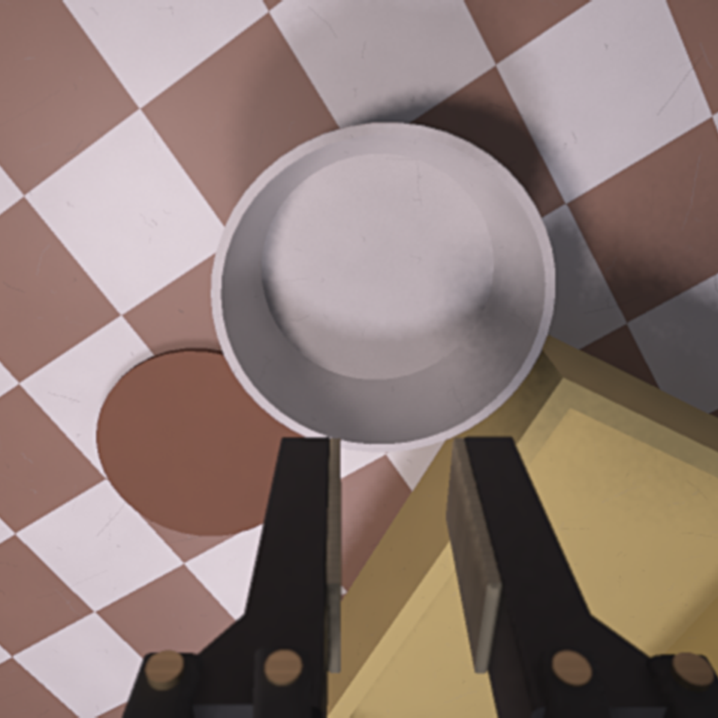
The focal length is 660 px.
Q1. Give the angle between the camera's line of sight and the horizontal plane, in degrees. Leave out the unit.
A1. 67

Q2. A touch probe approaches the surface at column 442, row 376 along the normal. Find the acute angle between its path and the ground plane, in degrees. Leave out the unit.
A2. 23

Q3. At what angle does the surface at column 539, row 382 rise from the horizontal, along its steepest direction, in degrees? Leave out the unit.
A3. 90

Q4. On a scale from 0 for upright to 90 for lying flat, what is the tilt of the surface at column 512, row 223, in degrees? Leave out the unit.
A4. 15

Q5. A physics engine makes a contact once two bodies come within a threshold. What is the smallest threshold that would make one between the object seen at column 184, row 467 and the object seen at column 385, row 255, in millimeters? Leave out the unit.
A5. 15

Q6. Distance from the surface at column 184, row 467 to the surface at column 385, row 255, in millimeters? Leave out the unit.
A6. 119

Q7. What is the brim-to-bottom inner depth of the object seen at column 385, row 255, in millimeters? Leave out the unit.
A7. 33

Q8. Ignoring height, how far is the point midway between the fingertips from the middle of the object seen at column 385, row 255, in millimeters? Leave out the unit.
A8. 13

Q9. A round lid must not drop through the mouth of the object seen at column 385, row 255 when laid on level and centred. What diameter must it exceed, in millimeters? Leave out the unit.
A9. 98

